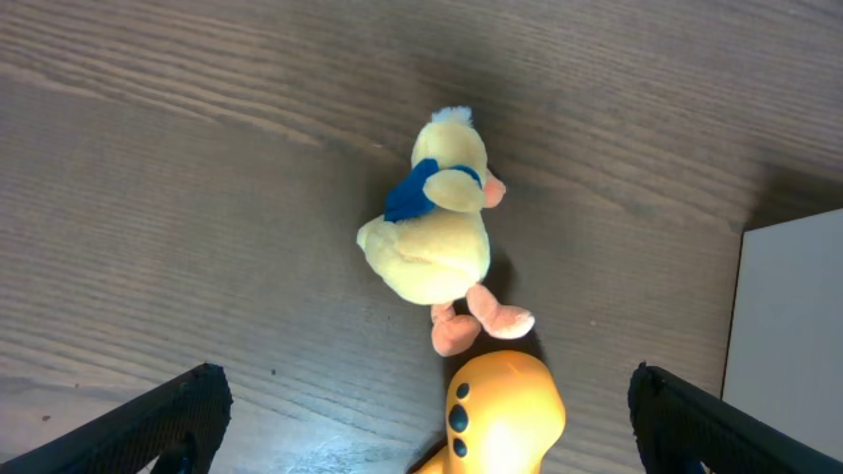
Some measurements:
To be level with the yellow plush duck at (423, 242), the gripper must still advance thirteen centimetres.
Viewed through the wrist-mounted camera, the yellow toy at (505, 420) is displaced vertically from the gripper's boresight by eleven centimetres down.
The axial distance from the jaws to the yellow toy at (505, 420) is eight centimetres.
